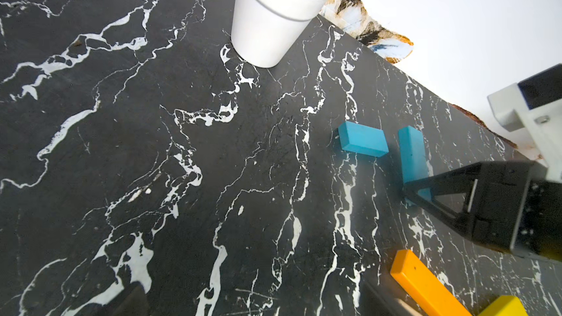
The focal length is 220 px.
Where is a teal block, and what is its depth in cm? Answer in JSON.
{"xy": [363, 139], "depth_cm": 25.5}
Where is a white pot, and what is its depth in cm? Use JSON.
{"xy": [274, 10], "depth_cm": 19.8}
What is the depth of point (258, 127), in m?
0.228
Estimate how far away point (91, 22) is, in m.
0.207
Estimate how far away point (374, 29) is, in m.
0.376
